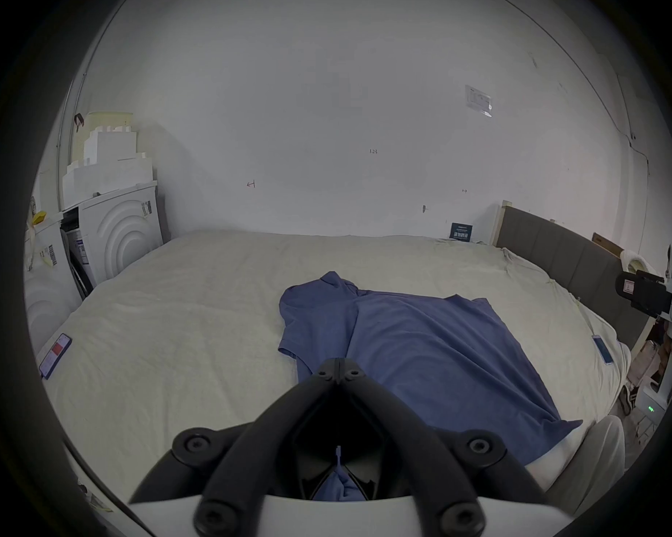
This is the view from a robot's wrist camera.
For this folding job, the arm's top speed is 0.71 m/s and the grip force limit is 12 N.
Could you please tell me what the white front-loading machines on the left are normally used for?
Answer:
Washing or drying laundry
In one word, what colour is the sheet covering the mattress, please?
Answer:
Cream
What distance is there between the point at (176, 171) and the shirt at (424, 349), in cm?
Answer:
146.7cm
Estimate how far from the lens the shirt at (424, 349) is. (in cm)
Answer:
38.3cm
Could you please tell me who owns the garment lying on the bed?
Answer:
I can't tell from the photo.
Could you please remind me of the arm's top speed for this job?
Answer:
The arm's top speed for this job is 0.71 m/s.
